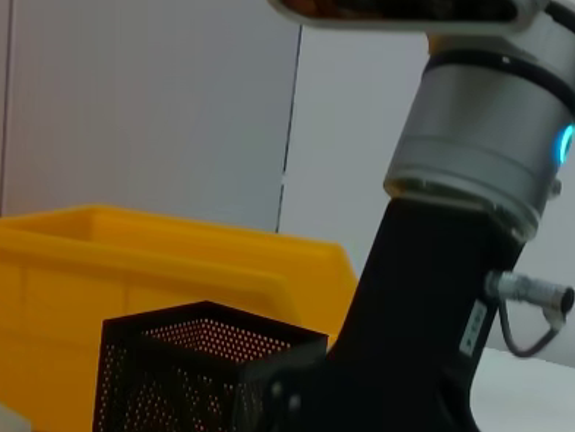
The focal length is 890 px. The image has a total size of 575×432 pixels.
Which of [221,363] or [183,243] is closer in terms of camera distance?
[221,363]

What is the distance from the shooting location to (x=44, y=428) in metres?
0.522

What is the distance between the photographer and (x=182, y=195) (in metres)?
0.796

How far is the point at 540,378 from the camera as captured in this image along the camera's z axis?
77.2 centimetres

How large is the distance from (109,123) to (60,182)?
6.6cm

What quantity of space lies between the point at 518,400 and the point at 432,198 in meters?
0.461

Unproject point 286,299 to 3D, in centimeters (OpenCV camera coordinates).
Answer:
(-0.1, 4.3, 45.9)

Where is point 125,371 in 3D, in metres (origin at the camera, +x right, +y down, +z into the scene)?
(-0.067, 0.064, 0.369)

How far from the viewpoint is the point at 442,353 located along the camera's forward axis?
27.6 cm

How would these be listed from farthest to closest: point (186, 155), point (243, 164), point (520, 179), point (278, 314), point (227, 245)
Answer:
1. point (243, 164)
2. point (186, 155)
3. point (227, 245)
4. point (278, 314)
5. point (520, 179)

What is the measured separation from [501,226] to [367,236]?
0.650 meters

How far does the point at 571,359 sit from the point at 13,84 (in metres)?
0.571

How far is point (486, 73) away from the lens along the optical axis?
0.932ft

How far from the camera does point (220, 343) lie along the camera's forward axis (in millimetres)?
430

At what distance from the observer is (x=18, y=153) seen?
608mm

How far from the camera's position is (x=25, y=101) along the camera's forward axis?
0.608 metres

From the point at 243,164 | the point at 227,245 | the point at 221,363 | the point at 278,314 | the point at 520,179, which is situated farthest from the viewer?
the point at 243,164

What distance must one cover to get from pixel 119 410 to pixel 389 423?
0.141 metres

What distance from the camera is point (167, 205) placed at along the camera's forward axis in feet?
2.557

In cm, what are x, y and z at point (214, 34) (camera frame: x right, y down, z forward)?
(-6.4, -16.0, 80.4)

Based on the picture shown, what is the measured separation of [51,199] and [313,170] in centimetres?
36.6

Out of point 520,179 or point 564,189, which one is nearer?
point 520,179
